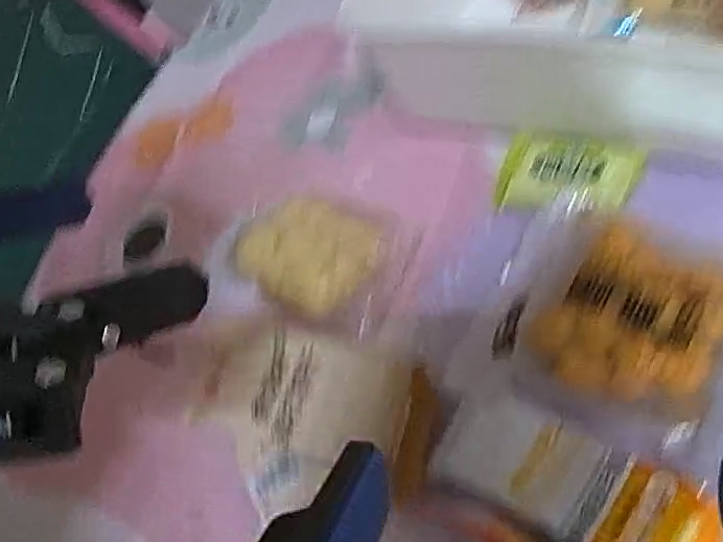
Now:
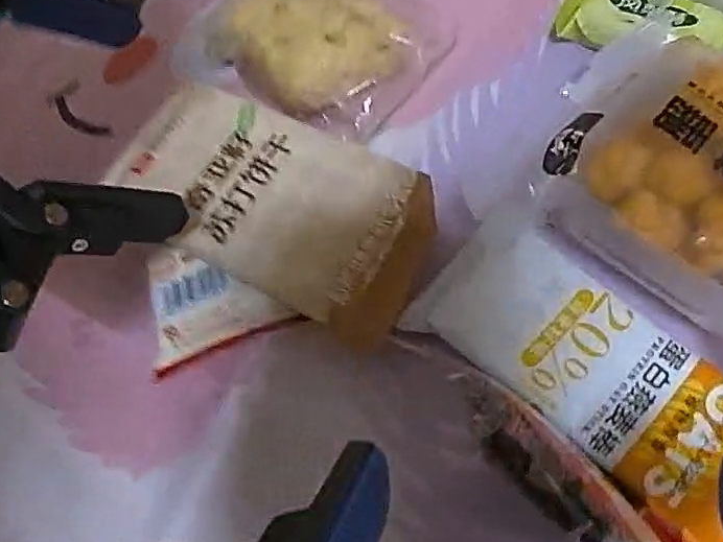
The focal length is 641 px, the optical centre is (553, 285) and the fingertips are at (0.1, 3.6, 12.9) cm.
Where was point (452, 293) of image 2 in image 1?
[456, 450]
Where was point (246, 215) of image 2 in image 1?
[299, 417]
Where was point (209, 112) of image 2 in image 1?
[250, 336]
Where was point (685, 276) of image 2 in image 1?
[612, 404]
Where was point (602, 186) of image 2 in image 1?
[540, 354]
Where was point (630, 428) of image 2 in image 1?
[593, 521]
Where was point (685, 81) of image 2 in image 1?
[582, 261]
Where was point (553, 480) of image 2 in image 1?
out of view
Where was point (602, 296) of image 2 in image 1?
[558, 430]
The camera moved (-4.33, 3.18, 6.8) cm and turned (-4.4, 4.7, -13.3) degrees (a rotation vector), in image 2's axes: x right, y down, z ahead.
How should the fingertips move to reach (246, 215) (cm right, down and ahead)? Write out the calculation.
Match in image 1: (299, 417)
Lens distortion: too large to triangulate
Estimated depth ≈ 18.7 cm
Right of the camera ≈ -9.8 cm
Down from the camera ≈ -2.2 cm
From the fingertips = (right, down, depth) − fingertips = (-9.8, -2.2, 18.7) − (0.1, 3.6, 12.9) = (-9.9, -5.8, 5.8) cm
Would the fingertips close on that exact spot? no
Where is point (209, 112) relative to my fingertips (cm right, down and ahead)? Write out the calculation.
Match in image 1: (250, 336)
Lens distortion: too large to triangulate
Estimated depth ≈ 20.0 cm
Right of the camera ≈ -12.3 cm
Down from the camera ≈ -6.2 cm
From the fingertips = (right, down, depth) − fingertips = (-12.3, -6.2, 20.0) − (0.1, 3.6, 12.9) = (-12.4, -9.8, 7.1) cm
Would the fingertips close on that exact spot? no
